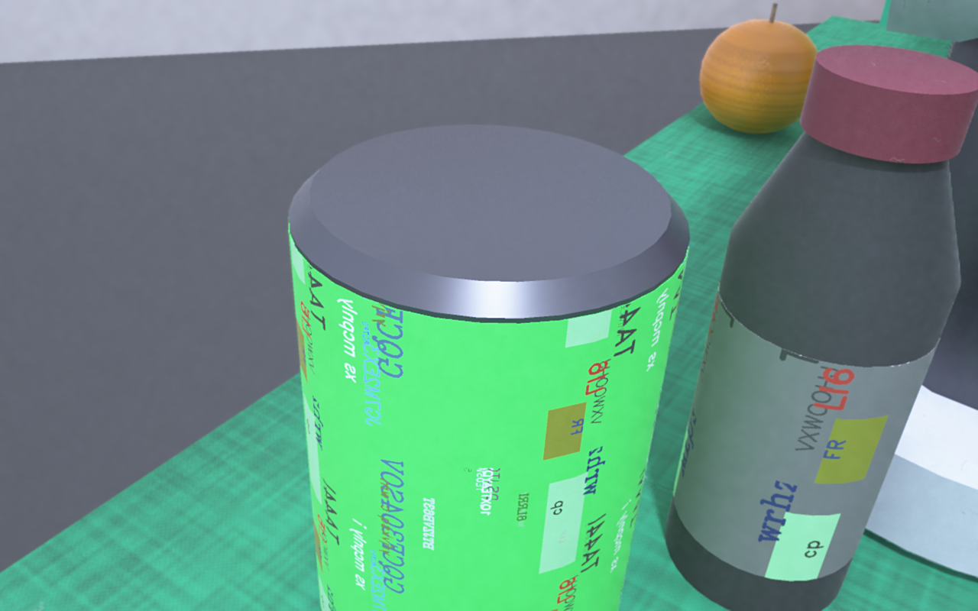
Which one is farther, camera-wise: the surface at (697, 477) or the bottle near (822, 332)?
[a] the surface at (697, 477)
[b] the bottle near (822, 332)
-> [a]
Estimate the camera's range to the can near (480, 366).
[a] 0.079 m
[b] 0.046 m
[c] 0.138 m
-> [c]
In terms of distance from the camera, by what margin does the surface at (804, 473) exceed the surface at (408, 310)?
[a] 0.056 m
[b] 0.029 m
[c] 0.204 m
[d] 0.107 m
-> [a]
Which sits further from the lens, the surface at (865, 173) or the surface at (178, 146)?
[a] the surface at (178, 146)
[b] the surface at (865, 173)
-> [a]
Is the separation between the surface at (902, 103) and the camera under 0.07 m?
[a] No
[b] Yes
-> [a]
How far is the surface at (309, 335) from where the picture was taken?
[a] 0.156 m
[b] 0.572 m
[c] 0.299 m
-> [a]
